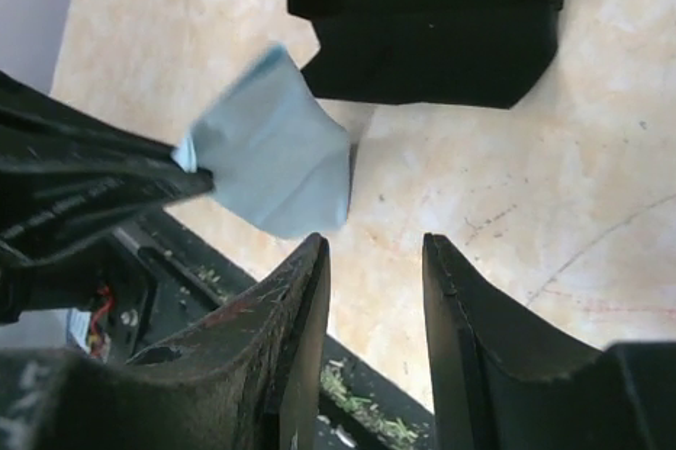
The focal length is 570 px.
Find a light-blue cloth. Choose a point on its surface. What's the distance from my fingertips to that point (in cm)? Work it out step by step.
Where the fingertips would meet: pixel (378, 243), depth ≈ 14.9 cm
Light-blue cloth: pixel (274, 154), depth ≈ 25.2 cm
Ahead = object depth - fingertip depth = 25.2 - 14.9 = 10.3 cm
Right of the fingertips ≈ -4.8 cm
Down from the fingertips ≈ -2.5 cm
Distance = √(ahead² + right² + down²) = √(10.3² + (-4.8)² + (-2.5)²) = 11.6 cm
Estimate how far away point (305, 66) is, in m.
0.34
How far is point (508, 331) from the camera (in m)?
0.08
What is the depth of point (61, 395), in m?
0.03
